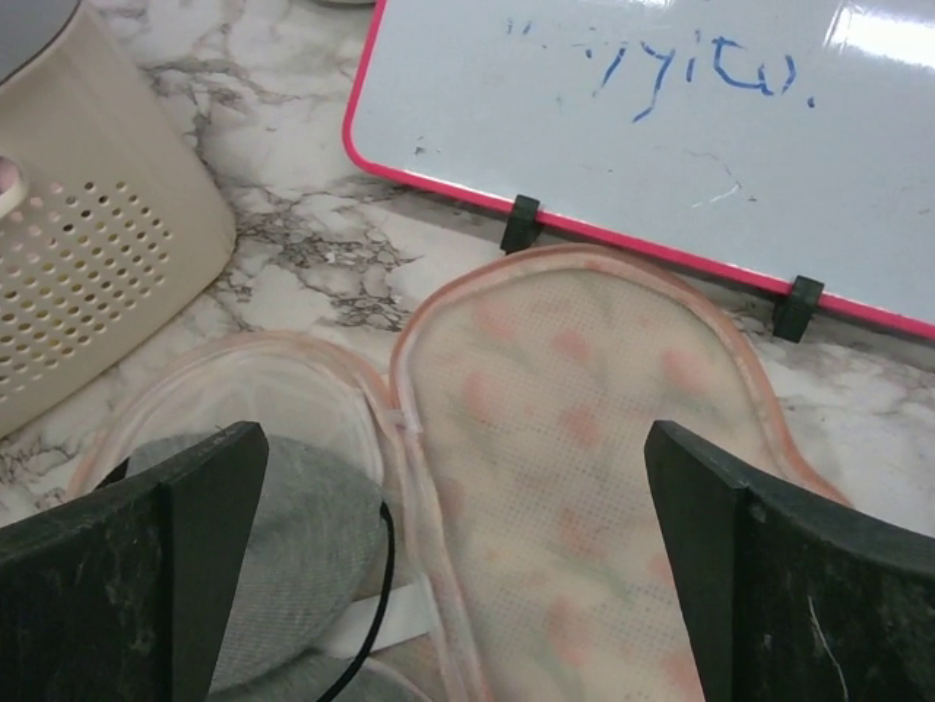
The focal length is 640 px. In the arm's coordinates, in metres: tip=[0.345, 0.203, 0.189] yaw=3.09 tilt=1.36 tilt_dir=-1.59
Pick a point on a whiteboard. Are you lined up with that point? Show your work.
Whiteboard: pixel (848, 145)
Spot straight below the gripper: (515, 561)
Gap right in the picture ≈ 0.172 m
Gap up in the picture ≈ 0.173 m
Picture right, in the arm's axes = (cos(yaw), sin(yaw)) = (cos(3.09), sin(3.09)) = (-0.999, 0.052)
Picture up, in the arm's axes = (-sin(yaw), cos(yaw)) = (-0.052, -0.999)
Move = gap right × picture right + gap up × picture up = 0.172 × (-0.999, 0.052) + 0.173 × (-0.052, -0.999) = (-0.181, -0.164) m
New position = tip + move = (0.345, 0.203) + (-0.181, -0.164) = (0.164, 0.039) m
Length of the move = √((-0.181)² + (-0.164)²) = 0.244 m
Lined up (within 0.02 m)? 0.244 ≥ 0.02, so no
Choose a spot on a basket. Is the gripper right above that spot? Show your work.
Basket: pixel (27, 300)
Spot straight below the gripper: (515, 561)
Gap right in the picture ≈ -0.229 m
Gap up in the picture ≈ 0.116 m
Picture right, in the arm's axes = (cos(yaw), sin(yaw)) = (cos(3.09), sin(3.09)) = (-0.999, 0.052)
Picture up, in the arm's axes = (-sin(yaw), cos(yaw)) = (-0.052, -0.999)
Move = gap right × picture right + gap up × picture up = -0.229 × (-0.999, 0.052) + 0.116 × (-0.052, -0.999) = (0.223, -0.128) m
New position = tip + move = (0.345, 0.203) + (0.223, -0.128) = (0.568, 0.075) m
Length of the move = √(0.223² + (-0.128)²) = 0.257 m
Lined up (within 0.02 m)? 0.257 ≥ 0.02, so no
